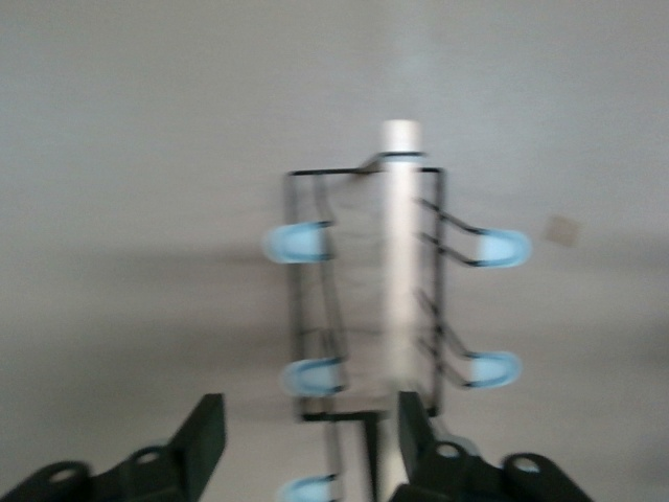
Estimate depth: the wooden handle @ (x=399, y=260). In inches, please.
Roughly 6.9 in.

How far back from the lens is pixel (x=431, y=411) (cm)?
It's roughly 38.1 cm from the lens.

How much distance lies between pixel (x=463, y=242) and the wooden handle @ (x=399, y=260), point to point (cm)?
~20.0 cm

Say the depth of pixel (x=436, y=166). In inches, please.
That's 13.6 in.

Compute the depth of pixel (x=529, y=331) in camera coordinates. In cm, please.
The camera is 37.0 cm from pixel (x=529, y=331).

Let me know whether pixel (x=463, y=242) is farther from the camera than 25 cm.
yep

